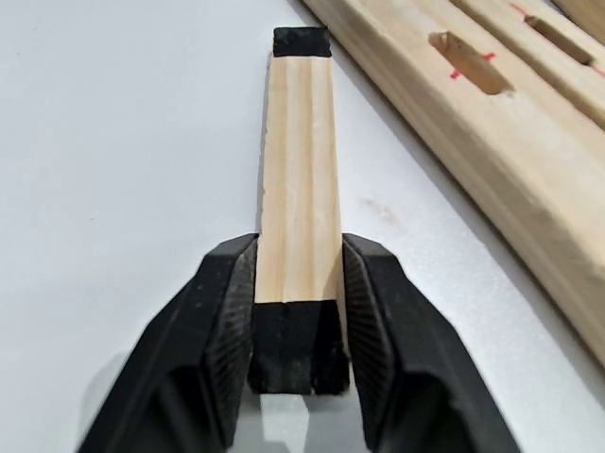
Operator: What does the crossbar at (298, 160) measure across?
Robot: 2.8 centimeters
